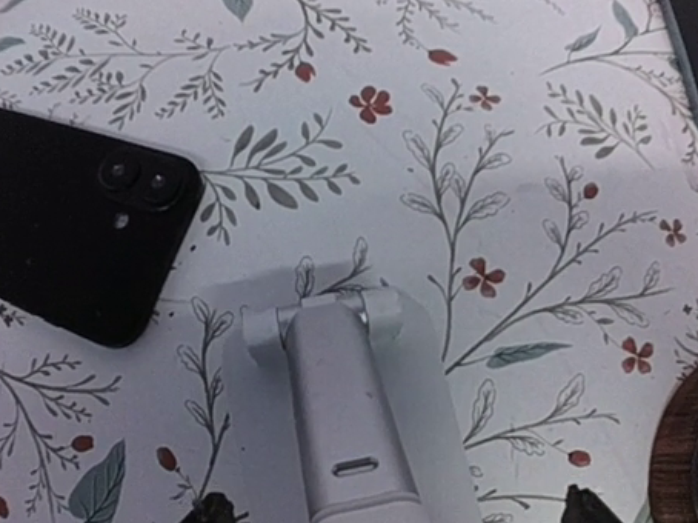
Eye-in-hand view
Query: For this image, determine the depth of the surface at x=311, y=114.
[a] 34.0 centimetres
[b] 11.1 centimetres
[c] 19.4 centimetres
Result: [c] 19.4 centimetres
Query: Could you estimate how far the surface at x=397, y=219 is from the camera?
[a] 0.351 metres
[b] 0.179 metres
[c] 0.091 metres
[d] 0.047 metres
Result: [b] 0.179 metres
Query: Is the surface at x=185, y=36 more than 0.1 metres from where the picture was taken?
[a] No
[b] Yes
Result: [b] Yes
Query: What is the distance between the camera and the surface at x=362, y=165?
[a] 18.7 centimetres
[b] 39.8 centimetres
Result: [a] 18.7 centimetres
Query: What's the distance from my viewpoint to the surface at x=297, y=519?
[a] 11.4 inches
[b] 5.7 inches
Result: [b] 5.7 inches
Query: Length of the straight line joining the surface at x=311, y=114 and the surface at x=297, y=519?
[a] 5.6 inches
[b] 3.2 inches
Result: [a] 5.6 inches
